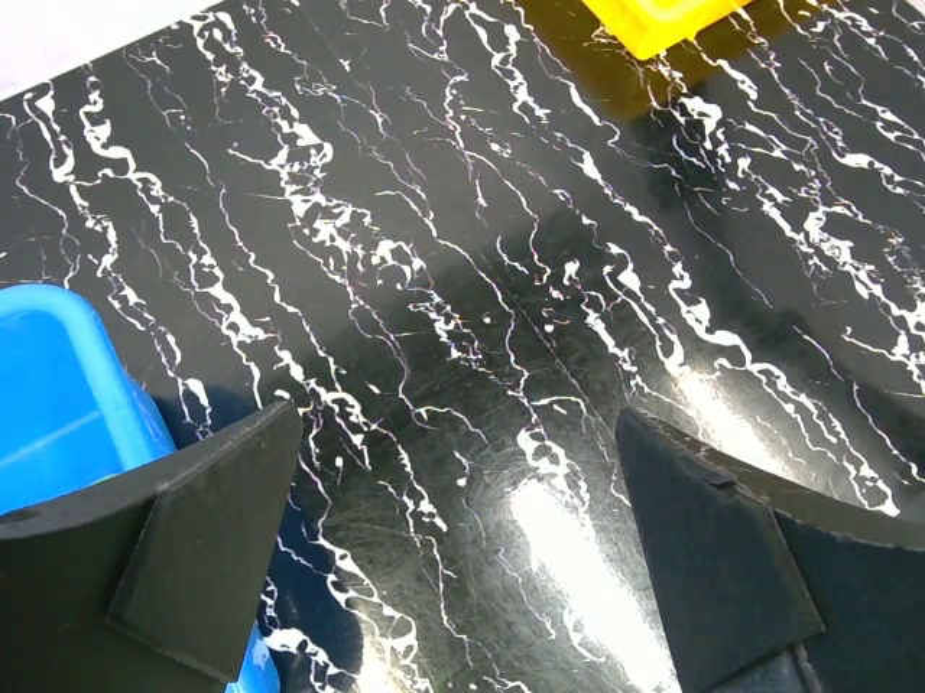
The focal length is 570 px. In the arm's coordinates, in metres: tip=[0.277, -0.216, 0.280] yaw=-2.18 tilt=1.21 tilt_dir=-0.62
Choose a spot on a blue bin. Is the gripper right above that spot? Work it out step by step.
Blue bin: at (81, 425)
Where the gripper would land: (451, 504)
Gap right in the image ≈ -0.272 m
Gap up in the image ≈ 0.051 m
Image right, in the arm's axes = (cos(yaw), sin(yaw)) = (cos(-2.18), sin(-2.18)) = (-0.572, -0.820)
Image up, in the arm's axes = (-sin(yaw), cos(yaw)) = (0.820, -0.572)
Move = gap right · image right + gap up · image up = -0.272 · (-0.572, -0.820) + 0.051 · (0.820, -0.572) = (0.197, 0.194) m
Goal = tip + move = (0.277, -0.216) + (0.197, 0.194) = (0.474, -0.022) m
Distance to move = √(0.197² + 0.194²) = 0.276 m
Lined up (within 0.02 m)? 0.276 ≥ 0.02, so no
